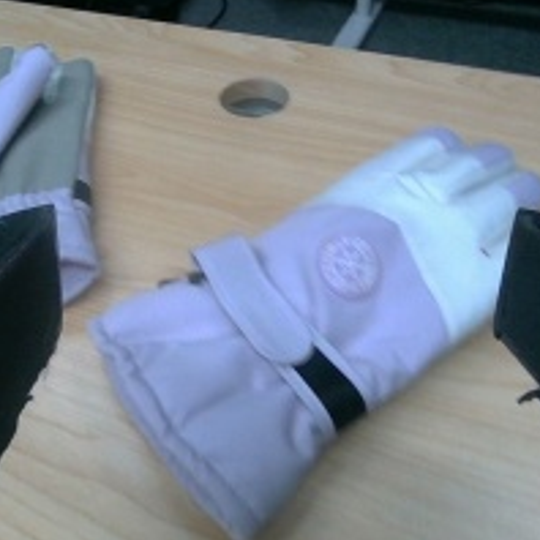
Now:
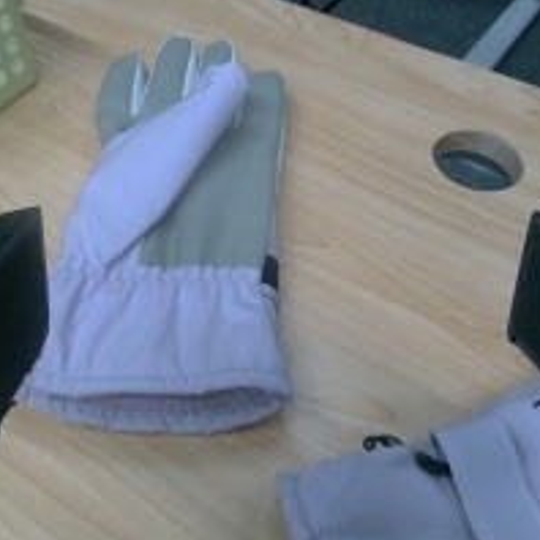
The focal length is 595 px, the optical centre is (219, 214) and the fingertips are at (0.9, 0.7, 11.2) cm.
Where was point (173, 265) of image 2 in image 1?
out of view
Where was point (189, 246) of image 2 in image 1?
[12, 184]
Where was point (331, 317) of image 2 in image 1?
[139, 221]
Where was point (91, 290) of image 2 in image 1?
out of view
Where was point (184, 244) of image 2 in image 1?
[8, 183]
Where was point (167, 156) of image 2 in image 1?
out of view
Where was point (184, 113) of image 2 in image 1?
out of view
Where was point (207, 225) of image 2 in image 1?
[27, 167]
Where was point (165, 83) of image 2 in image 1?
out of view
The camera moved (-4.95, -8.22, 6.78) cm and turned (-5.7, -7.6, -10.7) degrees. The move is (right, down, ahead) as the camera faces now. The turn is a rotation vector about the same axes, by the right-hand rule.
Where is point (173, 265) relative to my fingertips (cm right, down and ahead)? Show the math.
Same point in image 1: out of view, so can't triangulate
Estimated depth ≈ 26.5 cm
Right of the camera = (x - centre x) * depth / focal length = (173 - 219) * 26.5 / 595 = -2.0 cm
Down from the camera = (y - centre y) * depth / focal length = (265 - 214) * 26.5 / 595 = 2.3 cm
Offset = (right, down, depth) - fingertips = (-2.0, 2.3, 26.5) - (0.9, 0.7, 11.2) = (-2.9, 1.6, 15.3) cm
Between the fingers? no
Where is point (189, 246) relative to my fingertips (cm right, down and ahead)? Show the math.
Same point in image 1: (12, 184)
Lens distortion: small
Without the rotation = (12, 184) rotated by (5.7, 7.6, 10.7) degrees = (109, 97)
Shift in y = 97 - 246 = -149 px
Pixels from centre = 97 - 214 = -117 px
Depth = (focal length * move down - pixels from centre * move ahead) / shift = (595 * (-8.22) - (-117) * 6.78) / (-149) = (-4890.9 - (-793.26)) / (-149) = -4097.64 / (-149) = 27.5 cm
Right of the camera = (x - centre x) * depth / focal length = (189 - 219) * 27.5 / 595 = -1.4 cm
Down from the camera = (y - centre y) * depth / focal length = (246 - 214) * 27.5 / 595 = 1.5 cm
Offset = (right, down, depth) - fingertips = (-1.4, 1.5, 27.5) - (0.9, 0.7, 11.2) = (-2.3, 0.8, 16.3) cm
Between the fingers? no
